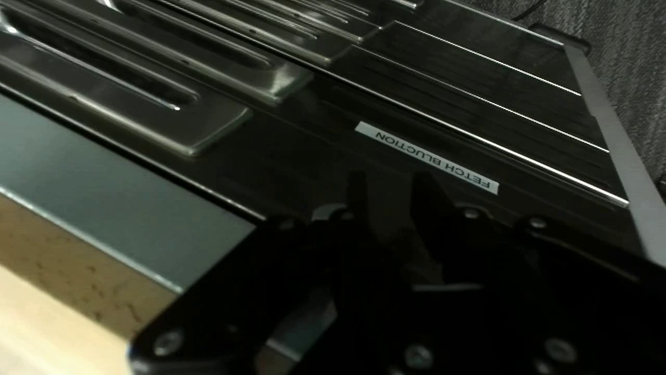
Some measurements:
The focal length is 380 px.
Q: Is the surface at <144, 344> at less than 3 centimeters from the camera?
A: nope
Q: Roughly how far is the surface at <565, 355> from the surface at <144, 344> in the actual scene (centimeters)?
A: about 8 centimeters
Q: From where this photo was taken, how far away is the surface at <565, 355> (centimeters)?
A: about 7 centimeters
